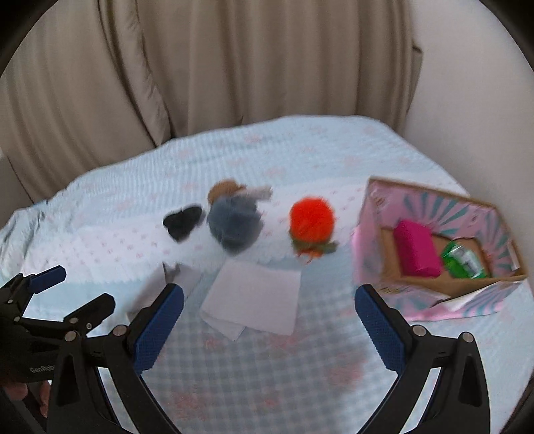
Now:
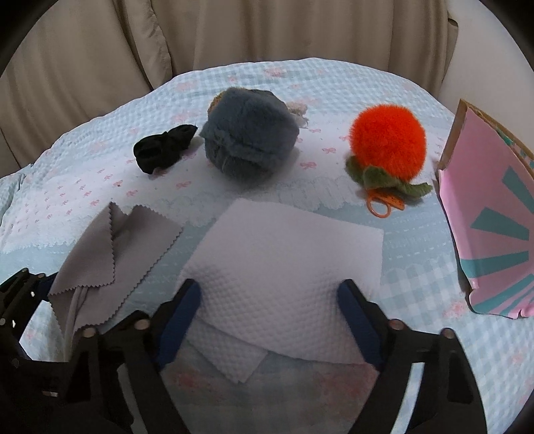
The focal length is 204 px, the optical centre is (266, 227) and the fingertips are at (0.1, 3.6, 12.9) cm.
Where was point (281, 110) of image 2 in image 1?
[248, 214]
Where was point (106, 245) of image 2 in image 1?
[162, 285]
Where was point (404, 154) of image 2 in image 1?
[316, 229]
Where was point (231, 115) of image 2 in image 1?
[222, 219]
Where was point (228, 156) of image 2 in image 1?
[223, 238]
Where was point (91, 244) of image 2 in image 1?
[153, 284]
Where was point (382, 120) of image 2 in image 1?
[302, 212]
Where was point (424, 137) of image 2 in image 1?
[331, 216]
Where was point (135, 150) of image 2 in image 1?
[165, 224]
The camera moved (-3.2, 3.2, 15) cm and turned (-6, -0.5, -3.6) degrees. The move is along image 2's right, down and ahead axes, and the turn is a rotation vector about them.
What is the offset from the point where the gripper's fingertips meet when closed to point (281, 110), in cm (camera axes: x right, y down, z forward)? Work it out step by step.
Match in image 1: (248, 214)
Lens distortion: too large to triangulate
Depth ~ 12.8 cm
Right of the camera ~ 1.0 cm
Down from the camera ~ -8.3 cm
Offset = (right, down, depth) - fingertips = (1.0, -8.3, 12.8) - (0.1, 3.6, 12.9) = (0.9, -11.9, -0.1) cm
Between the fingers? no
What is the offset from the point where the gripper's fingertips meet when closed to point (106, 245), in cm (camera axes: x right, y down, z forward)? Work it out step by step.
Match in image 1: (162, 285)
Lens distortion: too large to triangulate
Depth ~ 12.4 cm
Right of the camera ~ -12.7 cm
Down from the camera ~ 1.4 cm
Offset = (right, down, depth) - fingertips = (-12.7, 1.4, 12.4) - (0.1, 3.6, 12.9) = (-12.8, -2.2, -0.5) cm
Between the fingers? no
